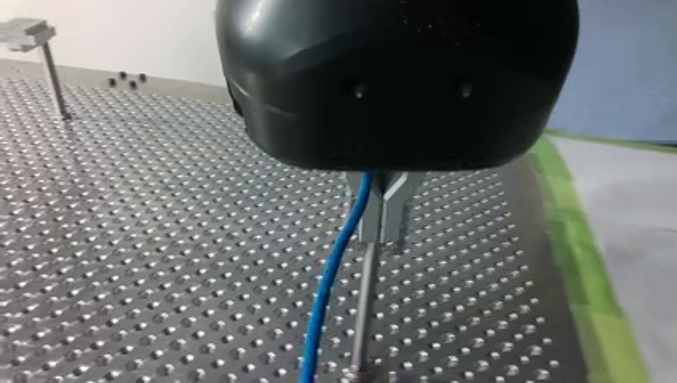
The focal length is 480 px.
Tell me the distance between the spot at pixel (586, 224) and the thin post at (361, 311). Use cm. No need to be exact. Approx. 31 centimeters.
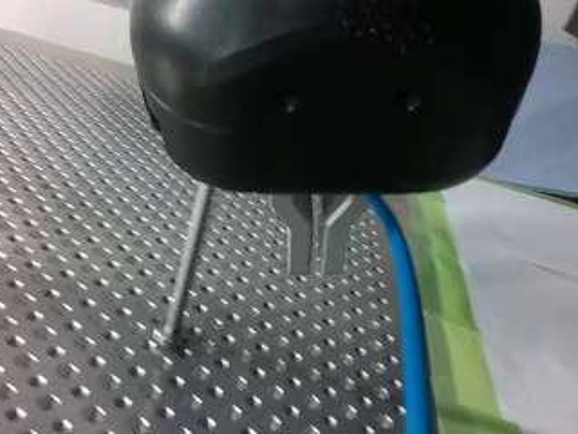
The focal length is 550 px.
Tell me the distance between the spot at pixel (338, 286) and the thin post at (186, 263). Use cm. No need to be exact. Approx. 15 centimeters.
